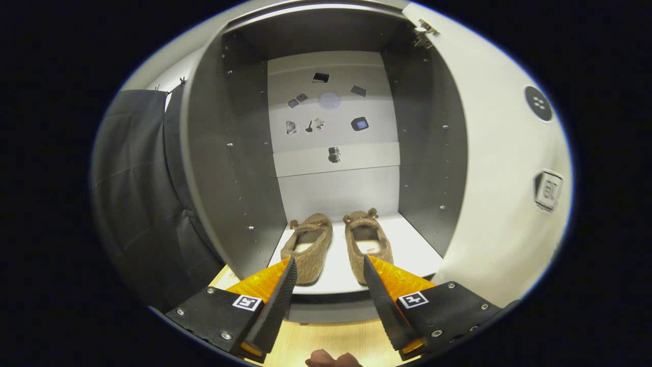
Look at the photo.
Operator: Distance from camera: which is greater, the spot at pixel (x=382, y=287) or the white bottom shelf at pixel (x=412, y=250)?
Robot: white bottom shelf at pixel (x=412, y=250)
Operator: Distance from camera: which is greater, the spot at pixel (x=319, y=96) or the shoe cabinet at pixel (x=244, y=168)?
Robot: spot at pixel (x=319, y=96)
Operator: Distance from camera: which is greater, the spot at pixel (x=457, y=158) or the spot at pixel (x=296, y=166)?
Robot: spot at pixel (x=296, y=166)
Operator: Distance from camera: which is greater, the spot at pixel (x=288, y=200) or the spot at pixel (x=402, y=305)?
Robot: spot at pixel (x=288, y=200)
